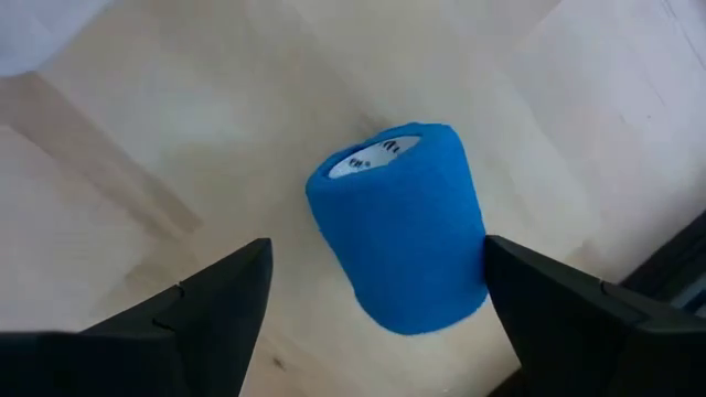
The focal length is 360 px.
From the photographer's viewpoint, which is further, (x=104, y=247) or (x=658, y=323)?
(x=104, y=247)

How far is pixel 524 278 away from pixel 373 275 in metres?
0.040

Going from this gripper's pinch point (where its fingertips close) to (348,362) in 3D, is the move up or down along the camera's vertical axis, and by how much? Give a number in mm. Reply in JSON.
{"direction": "down", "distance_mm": 59}

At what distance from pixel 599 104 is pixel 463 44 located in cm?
6.9

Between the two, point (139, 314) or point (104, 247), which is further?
point (104, 247)

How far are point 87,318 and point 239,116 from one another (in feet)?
0.345

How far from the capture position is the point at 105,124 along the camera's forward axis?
0.410ft

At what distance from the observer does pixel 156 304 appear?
6.5cm

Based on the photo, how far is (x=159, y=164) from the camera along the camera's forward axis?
0.439 ft

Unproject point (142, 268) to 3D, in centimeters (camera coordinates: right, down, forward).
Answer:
(-8.5, 2.9, 14.5)

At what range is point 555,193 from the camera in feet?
0.535

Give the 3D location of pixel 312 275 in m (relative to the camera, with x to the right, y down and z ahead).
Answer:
(-0.017, 0.034, 0.156)

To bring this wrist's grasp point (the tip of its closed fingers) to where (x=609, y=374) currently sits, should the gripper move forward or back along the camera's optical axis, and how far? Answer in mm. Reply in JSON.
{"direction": "back", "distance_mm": 47}

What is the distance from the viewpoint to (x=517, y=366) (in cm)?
18.0

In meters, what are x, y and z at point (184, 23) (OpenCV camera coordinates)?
(-0.056, -0.058, 0.120)

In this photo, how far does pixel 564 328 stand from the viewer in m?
0.073

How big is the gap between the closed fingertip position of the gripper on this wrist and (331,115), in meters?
0.061

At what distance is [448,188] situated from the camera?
0.097 metres

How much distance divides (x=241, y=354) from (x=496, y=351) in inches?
5.57

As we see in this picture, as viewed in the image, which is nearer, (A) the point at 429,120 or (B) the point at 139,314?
(B) the point at 139,314

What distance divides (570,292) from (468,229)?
0.034 m

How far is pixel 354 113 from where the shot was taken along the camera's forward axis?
0.140m

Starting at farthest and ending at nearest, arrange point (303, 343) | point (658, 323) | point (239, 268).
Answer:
point (303, 343)
point (239, 268)
point (658, 323)

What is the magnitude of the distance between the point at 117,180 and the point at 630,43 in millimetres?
217

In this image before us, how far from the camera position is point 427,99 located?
14.5 cm

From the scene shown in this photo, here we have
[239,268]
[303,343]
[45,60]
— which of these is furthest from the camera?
[303,343]

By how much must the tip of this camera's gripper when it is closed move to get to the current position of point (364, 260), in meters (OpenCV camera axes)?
(-0.007, 0.000, -0.007)
